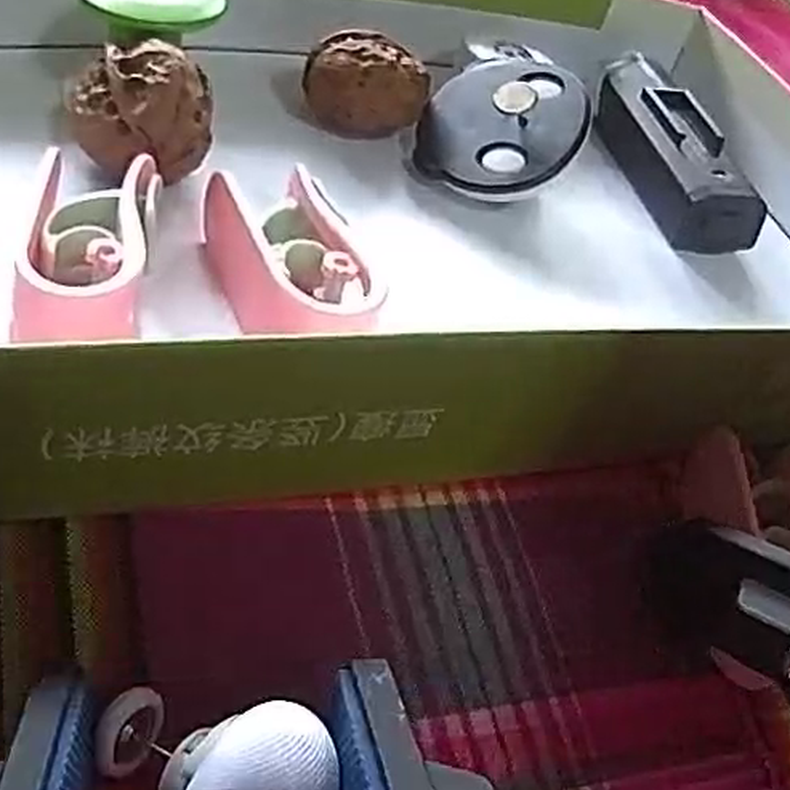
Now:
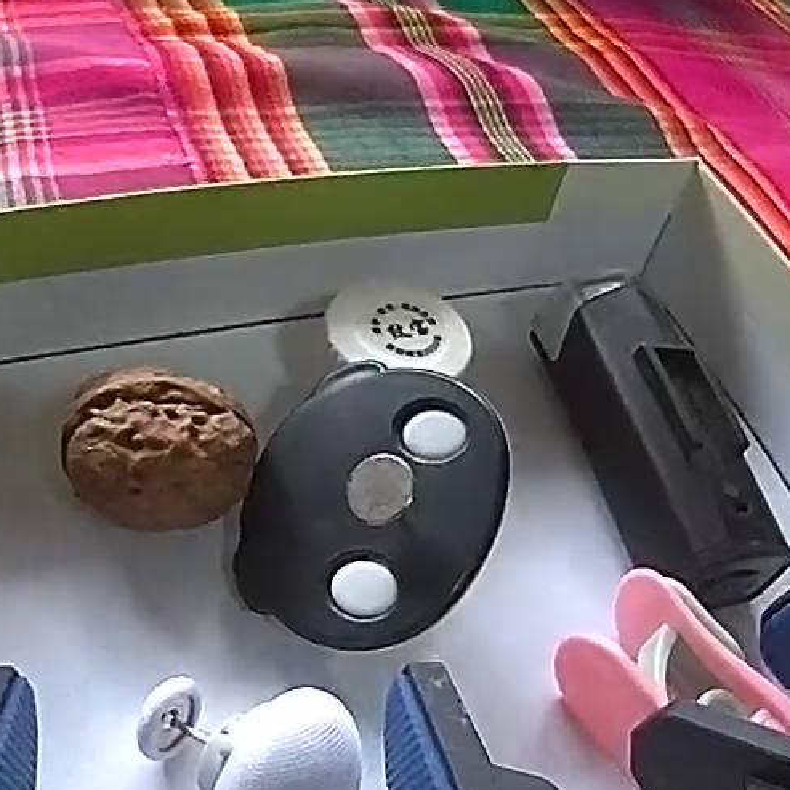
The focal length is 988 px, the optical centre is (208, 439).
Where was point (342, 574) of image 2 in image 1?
[486, 155]
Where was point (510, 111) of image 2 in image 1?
out of view
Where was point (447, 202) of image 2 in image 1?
[538, 0]
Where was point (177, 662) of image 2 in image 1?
[379, 199]
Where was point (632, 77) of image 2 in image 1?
hidden
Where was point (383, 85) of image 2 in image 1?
out of view
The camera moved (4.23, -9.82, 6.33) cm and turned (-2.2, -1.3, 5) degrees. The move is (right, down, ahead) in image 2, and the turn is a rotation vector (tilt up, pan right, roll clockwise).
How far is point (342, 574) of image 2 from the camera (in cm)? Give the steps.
Same point in image 1: (486, 155)
Lens distortion: too large to triangulate
Depth by eye ≈ 14.4 cm
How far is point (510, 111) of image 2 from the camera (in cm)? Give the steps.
Same point in image 1: out of view, so can't triangulate
Depth by eye ≈ 25.4 cm
